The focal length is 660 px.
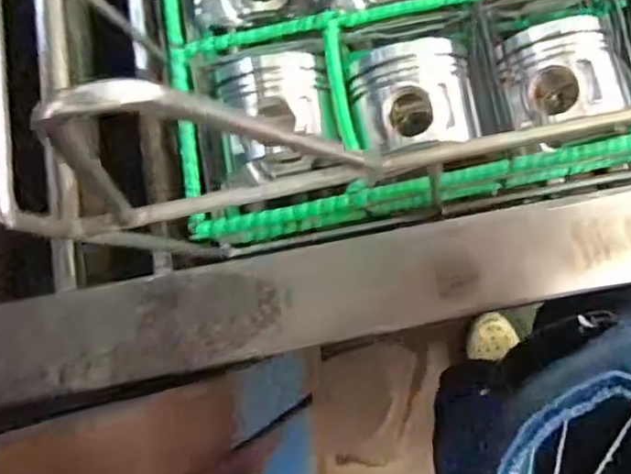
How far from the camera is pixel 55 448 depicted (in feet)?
1.612

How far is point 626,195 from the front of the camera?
0.562m

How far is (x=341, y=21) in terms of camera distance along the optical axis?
0.551m

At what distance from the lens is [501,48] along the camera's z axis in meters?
0.531

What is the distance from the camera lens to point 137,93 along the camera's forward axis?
0.735ft

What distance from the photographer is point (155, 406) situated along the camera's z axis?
2.008 feet

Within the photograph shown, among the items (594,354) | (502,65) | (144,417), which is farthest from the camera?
(144,417)

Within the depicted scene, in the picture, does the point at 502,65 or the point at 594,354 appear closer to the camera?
the point at 594,354

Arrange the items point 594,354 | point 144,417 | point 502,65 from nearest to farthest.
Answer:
point 594,354 → point 502,65 → point 144,417

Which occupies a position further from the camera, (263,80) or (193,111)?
(263,80)

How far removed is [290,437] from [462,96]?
21.21 inches

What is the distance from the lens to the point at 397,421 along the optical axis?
4.042 ft

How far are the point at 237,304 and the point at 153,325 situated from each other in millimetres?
72

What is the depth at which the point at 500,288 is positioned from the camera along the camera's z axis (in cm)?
56.8

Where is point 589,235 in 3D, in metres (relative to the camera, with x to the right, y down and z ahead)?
(0.246, 0.000, 0.563)

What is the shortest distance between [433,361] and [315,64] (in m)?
0.854

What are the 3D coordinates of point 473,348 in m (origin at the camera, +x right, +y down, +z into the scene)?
(0.294, 0.205, 1.215)

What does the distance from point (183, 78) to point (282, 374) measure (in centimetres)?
43.4

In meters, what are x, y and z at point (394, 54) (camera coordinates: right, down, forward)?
(0.065, -0.152, 0.534)

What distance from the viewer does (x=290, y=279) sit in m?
0.615

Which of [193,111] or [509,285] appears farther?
[509,285]

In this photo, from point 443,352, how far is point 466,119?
2.769 feet

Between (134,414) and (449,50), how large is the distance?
0.390m
